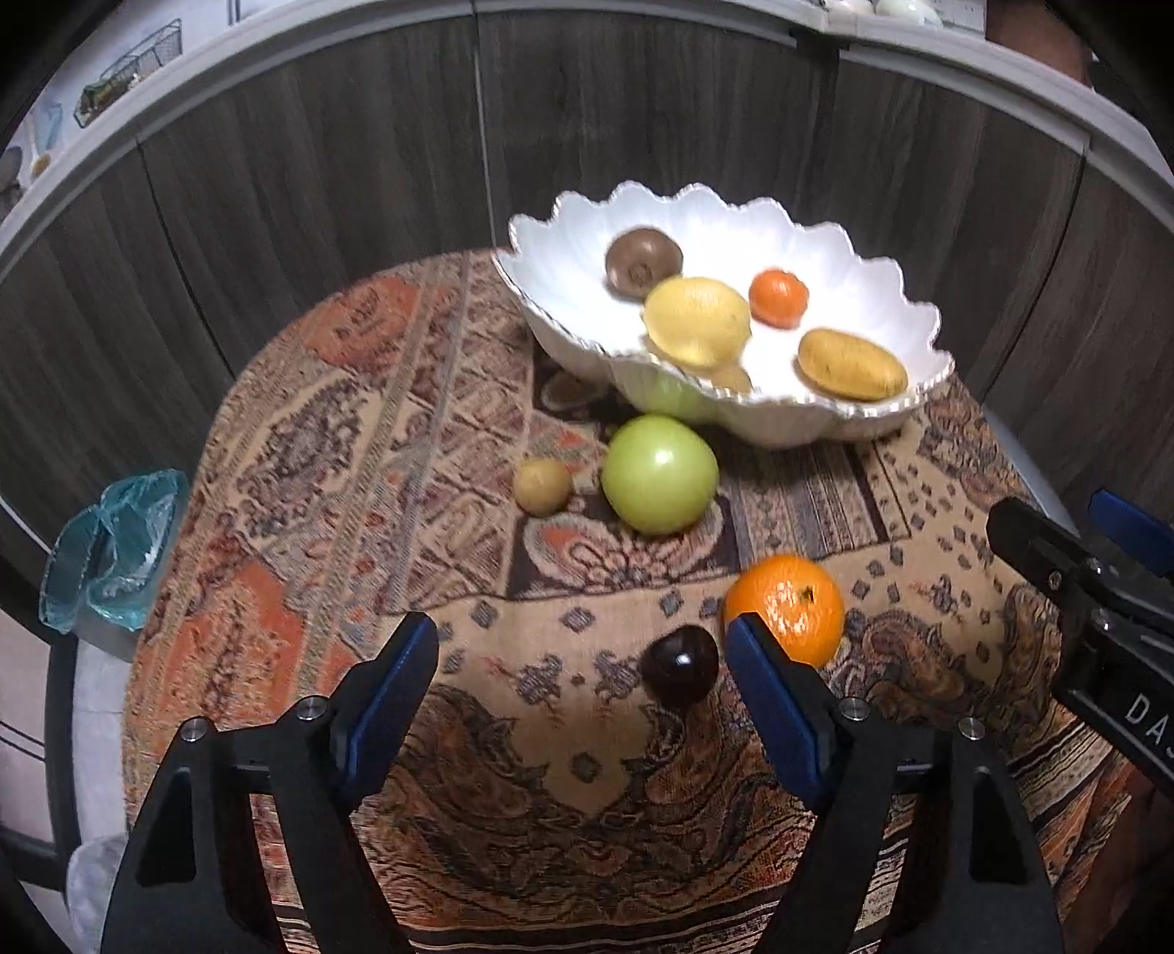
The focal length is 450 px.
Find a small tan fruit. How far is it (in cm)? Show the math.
Location: (541, 486)
Endpoints: (513, 486), (573, 489)
Span in pixels = sqrt((573 - 513)^2 + (489 - 486)^2) = 60 px
True span ≈ 2.6 cm
Distance from the camera = focal length * true span / span in pixels = 450 * 2.6 / 60 = 19.5 cm
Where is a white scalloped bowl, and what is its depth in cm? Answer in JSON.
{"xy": [866, 418], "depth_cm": 16.5}
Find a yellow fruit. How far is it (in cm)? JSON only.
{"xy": [698, 318], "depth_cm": 21.9}
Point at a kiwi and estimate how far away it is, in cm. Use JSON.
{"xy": [644, 263], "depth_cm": 26.7}
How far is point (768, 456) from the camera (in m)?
0.224
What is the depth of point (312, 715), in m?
0.068
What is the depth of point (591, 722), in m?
0.148
